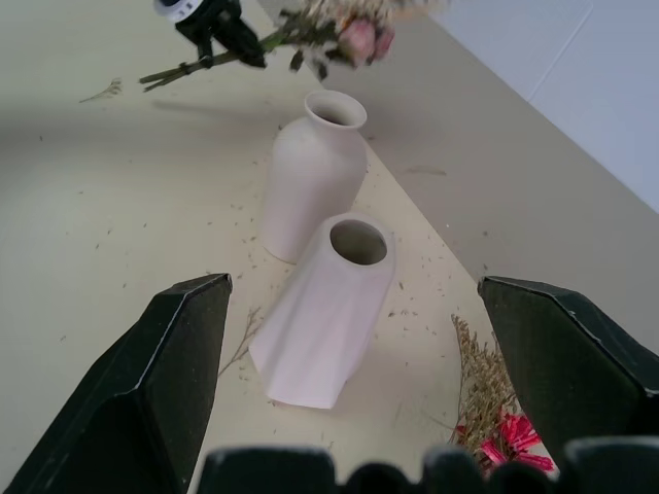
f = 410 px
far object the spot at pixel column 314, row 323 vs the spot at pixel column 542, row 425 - the spot at pixel column 314, row 323
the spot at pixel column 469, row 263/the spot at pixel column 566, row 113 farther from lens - the spot at pixel column 566, row 113
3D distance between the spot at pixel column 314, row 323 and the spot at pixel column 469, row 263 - 0.266m
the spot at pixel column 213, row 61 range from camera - 0.425m
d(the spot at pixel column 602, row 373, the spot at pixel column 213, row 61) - 0.449m
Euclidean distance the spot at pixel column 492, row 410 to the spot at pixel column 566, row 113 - 0.606m
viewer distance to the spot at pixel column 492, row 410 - 0.272m
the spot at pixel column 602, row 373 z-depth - 0.063m
